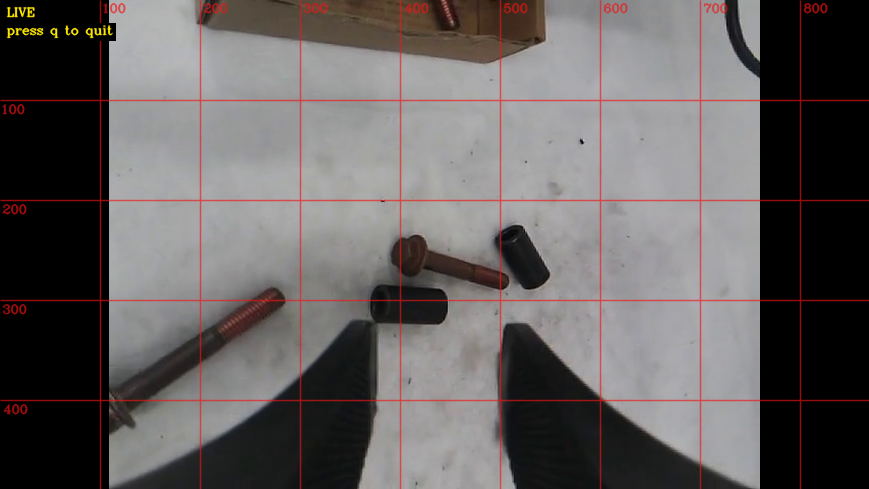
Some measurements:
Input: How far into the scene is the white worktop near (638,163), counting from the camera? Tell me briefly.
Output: It's roughly 14.1 inches from the lens.
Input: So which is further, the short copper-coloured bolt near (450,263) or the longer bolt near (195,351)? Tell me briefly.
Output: The short copper-coloured bolt, I'd say.
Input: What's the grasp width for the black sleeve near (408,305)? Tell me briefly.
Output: Just about 0.7 inches.
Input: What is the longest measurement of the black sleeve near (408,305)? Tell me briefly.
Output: Best guess, 1.4 inches.
